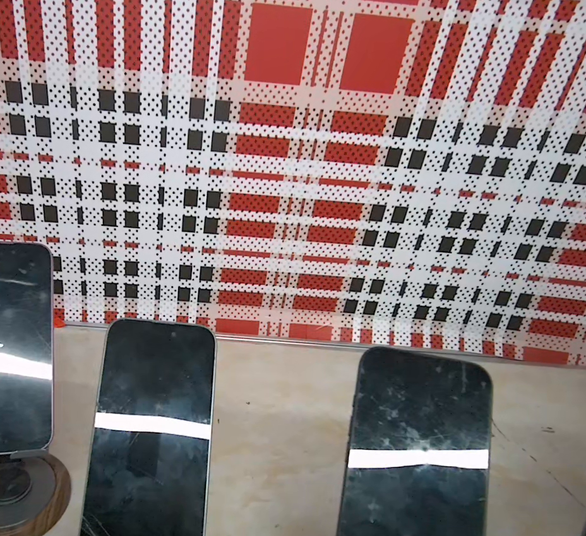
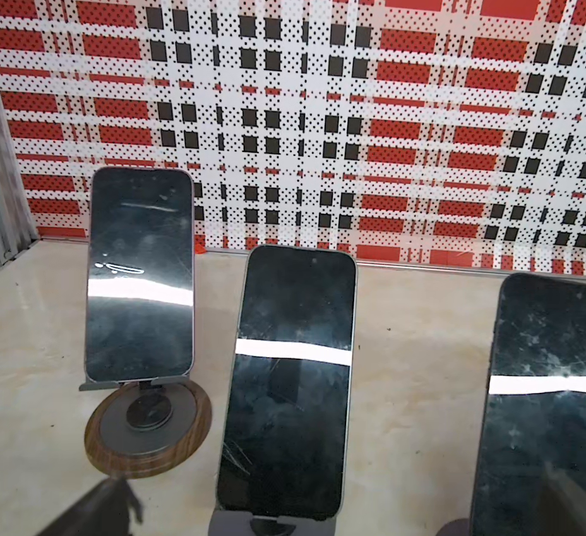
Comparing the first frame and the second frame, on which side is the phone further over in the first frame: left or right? left
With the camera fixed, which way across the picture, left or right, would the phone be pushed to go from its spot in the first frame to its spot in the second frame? right
